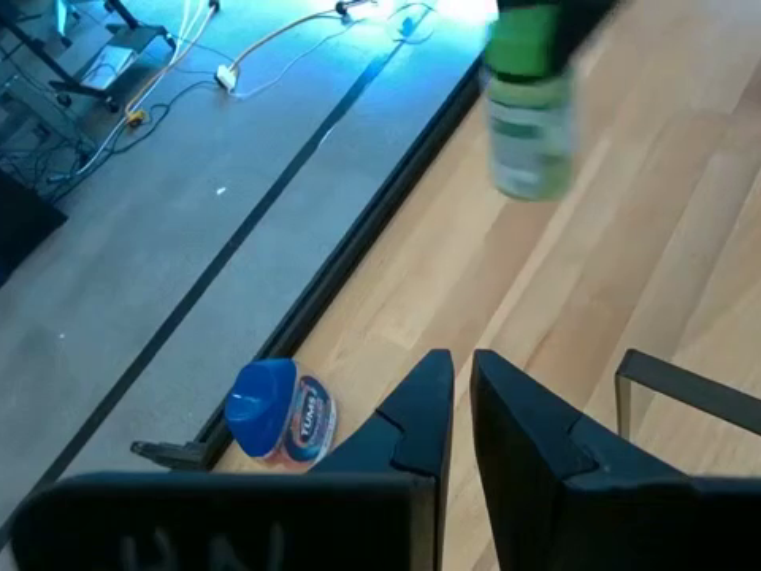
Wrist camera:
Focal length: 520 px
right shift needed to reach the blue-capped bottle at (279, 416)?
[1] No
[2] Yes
[1] No
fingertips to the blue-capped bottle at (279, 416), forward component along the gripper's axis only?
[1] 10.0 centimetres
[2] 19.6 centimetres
[2] 19.6 centimetres
